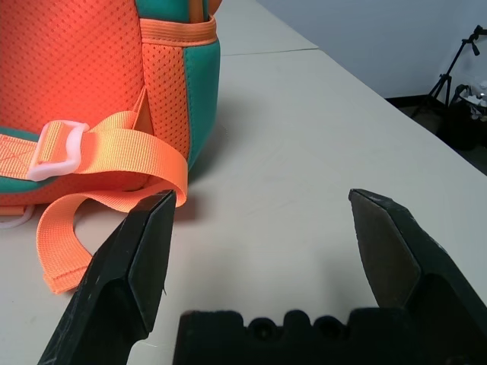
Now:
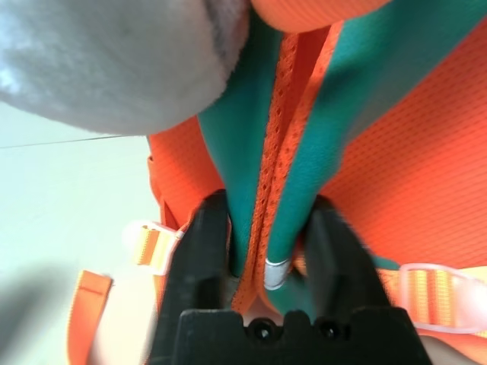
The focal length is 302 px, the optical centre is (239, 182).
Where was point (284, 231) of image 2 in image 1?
out of view
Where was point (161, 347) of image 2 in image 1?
on the gripper
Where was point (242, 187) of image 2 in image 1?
out of view
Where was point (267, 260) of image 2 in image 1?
out of view
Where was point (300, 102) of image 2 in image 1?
out of view
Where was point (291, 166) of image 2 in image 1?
out of view
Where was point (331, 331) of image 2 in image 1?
on the gripper
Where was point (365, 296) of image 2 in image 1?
on the gripper
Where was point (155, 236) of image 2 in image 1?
out of view
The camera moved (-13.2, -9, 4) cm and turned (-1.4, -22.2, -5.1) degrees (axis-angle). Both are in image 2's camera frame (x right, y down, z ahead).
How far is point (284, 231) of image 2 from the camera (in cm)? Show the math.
Same point in image 1: out of view, so can't triangulate
Estimated depth ≈ 10.2 cm
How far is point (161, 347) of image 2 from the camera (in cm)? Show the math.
Same point in image 1: it moves with the camera, so can't triangulate
Estimated depth ≈ 6.4 cm
